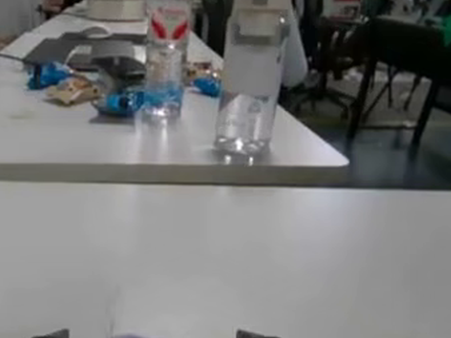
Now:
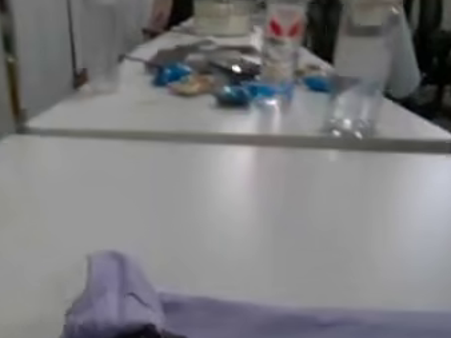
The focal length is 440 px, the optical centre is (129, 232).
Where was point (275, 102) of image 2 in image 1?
[163, 112]
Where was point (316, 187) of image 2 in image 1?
[205, 247]
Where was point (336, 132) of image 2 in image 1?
[228, 157]
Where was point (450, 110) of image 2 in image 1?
[333, 94]
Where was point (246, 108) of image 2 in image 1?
[131, 123]
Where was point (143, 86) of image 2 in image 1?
[17, 90]
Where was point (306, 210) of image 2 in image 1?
[192, 288]
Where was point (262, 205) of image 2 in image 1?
[137, 283]
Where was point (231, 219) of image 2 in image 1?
[96, 315]
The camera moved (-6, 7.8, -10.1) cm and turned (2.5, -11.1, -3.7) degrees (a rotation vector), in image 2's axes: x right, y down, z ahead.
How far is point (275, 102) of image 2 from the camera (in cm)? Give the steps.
Same point in image 1: (163, 112)
Lens distortion: small
Corrected for the turn = (163, 112) rotated by (-2.5, 11.1, 3.7) degrees = (258, 134)
Shift in y = 134 - 102 = 32 px
Pixels from centre = 134 - 232 = -98 px
Depth = (focal length × move down - pixels from centre × move ahead) / shift = (440 × 7.8 - (-98) × (-10.1)) / 32 = (3432 - 989.8) / 32 = 2442.2 / 32 = 76.3 cm
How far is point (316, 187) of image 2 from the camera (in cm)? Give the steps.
Same point in image 1: (205, 247)
Lens distortion: small
Corrected for the turn = (205, 247) rotated by (-2.5, 11.1, 3.7) degrees = (295, 276)
Shift in y = 276 - 187 = 89 px
Pixels from centre = 276 - 232 = 44 px
Depth = (focal length × move down - pixels from centre × move ahead) / shift = (440 × 7.8 - 44 × (-10.1)) / 89 = (3432 - (-444.4)) / 89 = 3876.4 / 89 = 43.6 cm
